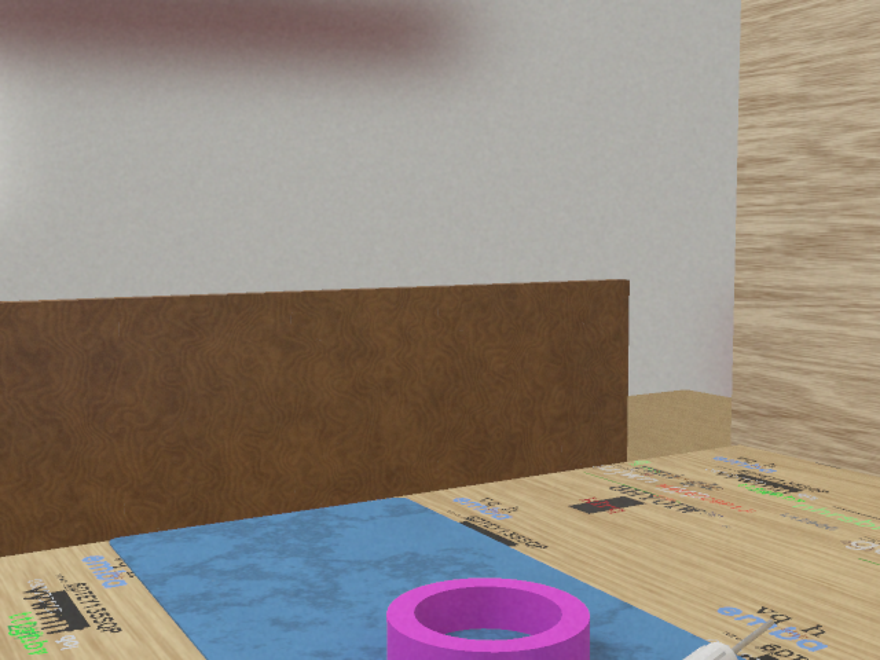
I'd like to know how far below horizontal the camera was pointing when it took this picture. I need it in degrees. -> 6
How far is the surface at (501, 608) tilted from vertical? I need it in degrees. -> 0
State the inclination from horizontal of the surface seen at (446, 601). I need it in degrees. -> 90
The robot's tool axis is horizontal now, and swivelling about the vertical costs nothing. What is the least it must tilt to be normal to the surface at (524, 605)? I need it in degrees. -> 0
